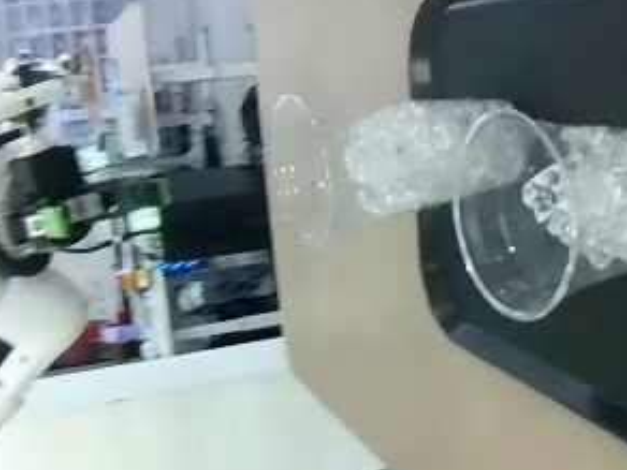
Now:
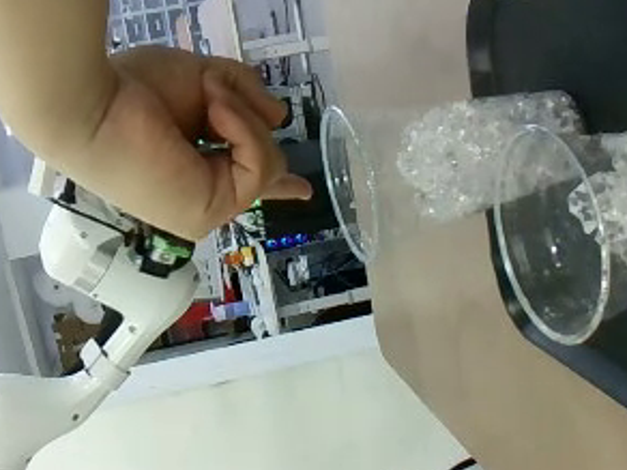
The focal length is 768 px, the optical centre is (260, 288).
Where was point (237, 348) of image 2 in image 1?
[137, 366]
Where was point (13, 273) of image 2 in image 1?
out of view
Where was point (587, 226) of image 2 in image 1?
[540, 215]
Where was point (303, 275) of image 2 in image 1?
[197, 301]
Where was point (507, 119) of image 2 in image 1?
[456, 119]
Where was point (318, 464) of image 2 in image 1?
out of view
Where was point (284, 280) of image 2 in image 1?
[176, 305]
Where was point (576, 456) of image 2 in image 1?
[501, 458]
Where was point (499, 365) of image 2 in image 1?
[420, 373]
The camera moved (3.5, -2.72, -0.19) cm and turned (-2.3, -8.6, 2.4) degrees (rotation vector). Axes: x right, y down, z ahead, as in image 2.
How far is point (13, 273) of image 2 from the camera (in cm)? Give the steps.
In image 1: out of view, so can't triangulate
Depth by eye ≈ 584.0 cm
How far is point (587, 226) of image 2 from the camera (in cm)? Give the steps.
In image 1: (540, 215)
Lens distortion: too large to triangulate
Depth by eye ≈ 33.2 cm
